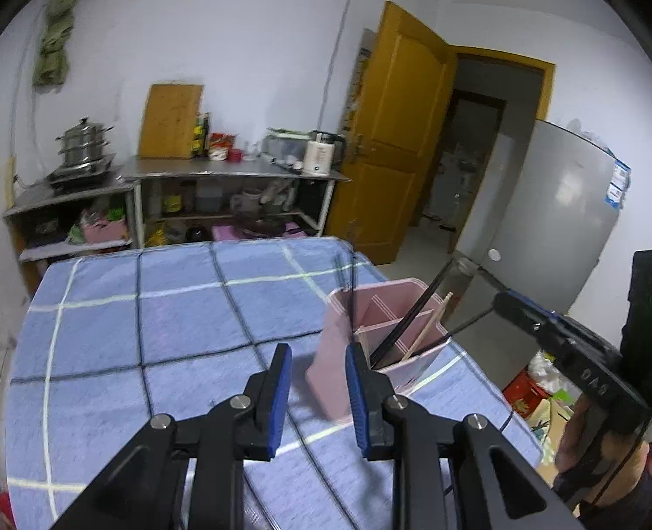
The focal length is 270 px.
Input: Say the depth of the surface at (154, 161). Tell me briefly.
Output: 1.10 m or so.
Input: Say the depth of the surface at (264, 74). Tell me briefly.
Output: 1.28 m or so.
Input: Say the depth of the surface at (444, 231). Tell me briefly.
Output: 3.73 m or so.
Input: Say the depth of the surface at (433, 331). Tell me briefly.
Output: 0.33 m or so.
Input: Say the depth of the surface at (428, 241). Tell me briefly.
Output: 3.14 m or so.
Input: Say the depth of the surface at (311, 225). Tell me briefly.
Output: 1.65 m or so.
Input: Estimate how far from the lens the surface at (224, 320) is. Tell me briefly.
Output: Its depth is about 0.39 m.
